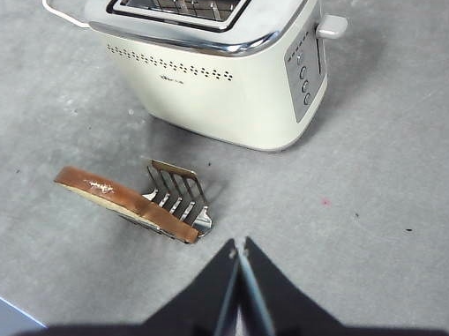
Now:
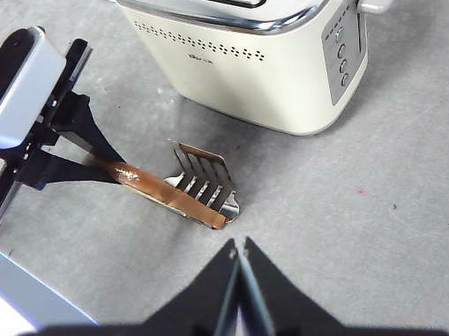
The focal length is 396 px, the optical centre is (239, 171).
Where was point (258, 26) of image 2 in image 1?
[226, 48]
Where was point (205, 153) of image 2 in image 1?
[177, 170]
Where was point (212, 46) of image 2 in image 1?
[183, 67]
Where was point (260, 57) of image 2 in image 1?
[229, 77]
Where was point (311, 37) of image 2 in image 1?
[275, 59]
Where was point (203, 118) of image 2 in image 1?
[174, 137]
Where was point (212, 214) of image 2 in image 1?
[185, 229]
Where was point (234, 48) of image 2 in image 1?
[204, 69]
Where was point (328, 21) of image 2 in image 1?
[290, 45]
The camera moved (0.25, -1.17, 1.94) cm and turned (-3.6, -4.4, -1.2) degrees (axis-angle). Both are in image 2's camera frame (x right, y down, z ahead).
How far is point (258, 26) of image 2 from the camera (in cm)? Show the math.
Same point in image 1: (226, 48)
Lens distortion: small
Without the rotation = (226, 48) rotated by (3.6, 4.4, 1.2) degrees = (259, 20)
Shift in y = 20 - 26 = -6 px, too small to triangulate
Depth ≈ 32.9 cm
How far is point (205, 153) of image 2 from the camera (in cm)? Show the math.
Same point in image 1: (177, 170)
Lens distortion: small
Without the rotation = (177, 170) rotated by (3.6, 4.4, 1.2) degrees = (208, 144)
Shift in y = 144 - 153 = -9 px, too small to triangulate
Depth ≈ 43.2 cm
